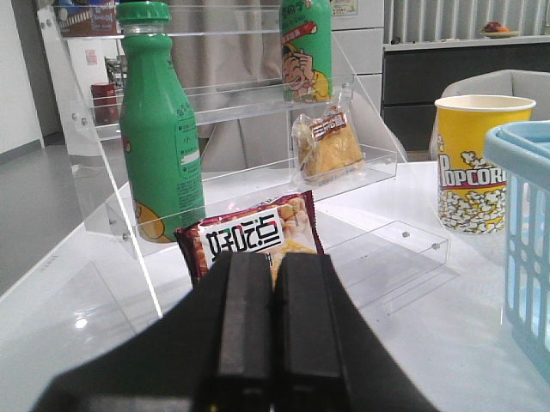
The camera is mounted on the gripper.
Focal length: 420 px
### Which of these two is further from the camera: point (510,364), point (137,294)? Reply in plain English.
point (137,294)

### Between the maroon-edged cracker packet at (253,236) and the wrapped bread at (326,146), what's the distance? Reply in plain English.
Somewhere around 16.7 cm.

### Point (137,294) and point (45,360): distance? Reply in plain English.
Straight line: 11.7 cm.

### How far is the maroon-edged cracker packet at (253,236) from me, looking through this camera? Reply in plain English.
The depth is 37.4 cm.

